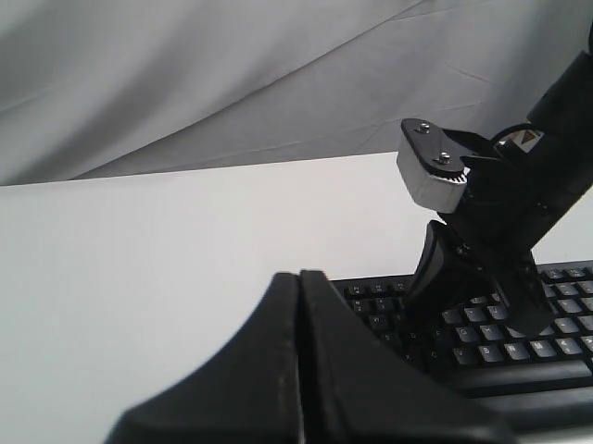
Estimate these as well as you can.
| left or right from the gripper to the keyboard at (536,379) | Right |
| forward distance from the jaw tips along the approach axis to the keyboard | 5.9in |
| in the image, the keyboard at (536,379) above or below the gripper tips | Below |
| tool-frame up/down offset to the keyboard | 5.9in down |
